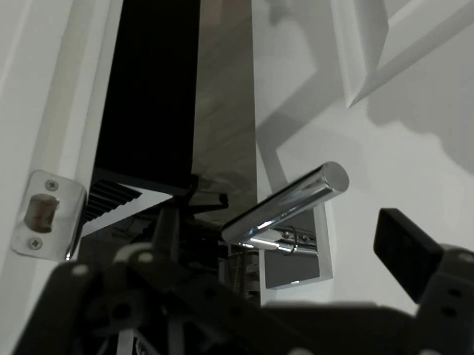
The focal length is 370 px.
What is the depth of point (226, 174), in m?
3.005
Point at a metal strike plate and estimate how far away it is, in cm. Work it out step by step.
Location: (46, 230)
Opposite edges: (39, 257), (61, 177)
Size in pixels = √((61 - 39)² + (257 - 177)²) = 83 px
True size ≈ 5.8 cm
Distance from the camera = focal length · true size / size in pixels = 370 · 5.8 / 83 = 25.9 cm
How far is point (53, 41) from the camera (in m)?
0.280
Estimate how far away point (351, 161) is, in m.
0.268
